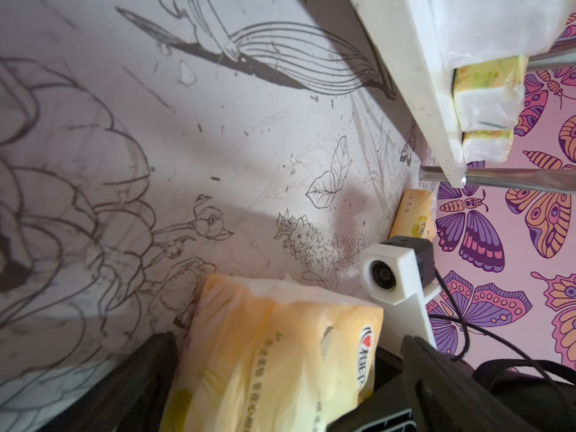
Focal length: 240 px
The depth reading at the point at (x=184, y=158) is 9.1 cm.
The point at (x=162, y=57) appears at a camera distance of 8.1 cm.
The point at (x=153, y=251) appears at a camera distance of 8.7 cm.
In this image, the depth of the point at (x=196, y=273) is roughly 10.2 cm.
